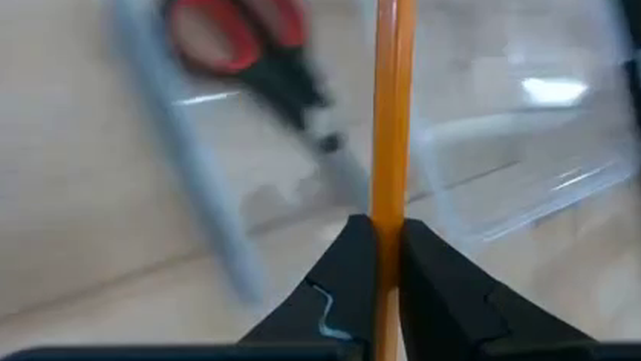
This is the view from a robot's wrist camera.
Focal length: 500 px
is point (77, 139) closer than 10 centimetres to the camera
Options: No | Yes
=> No
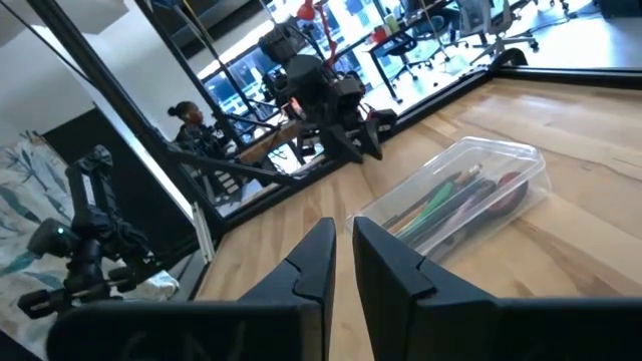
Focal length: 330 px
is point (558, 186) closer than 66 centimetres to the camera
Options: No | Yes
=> Yes
